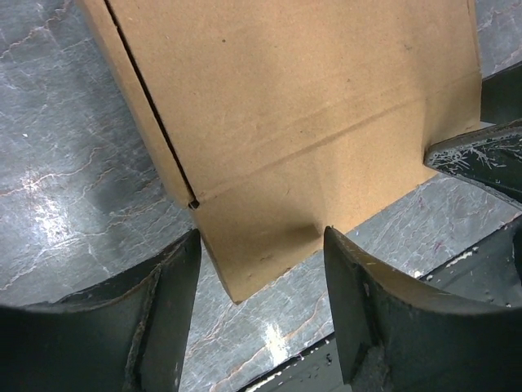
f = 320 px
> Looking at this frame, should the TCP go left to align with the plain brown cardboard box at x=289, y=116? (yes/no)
no
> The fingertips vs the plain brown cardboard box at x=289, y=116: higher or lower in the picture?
lower
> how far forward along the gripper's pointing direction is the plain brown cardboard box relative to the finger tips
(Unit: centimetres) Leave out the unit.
3.1
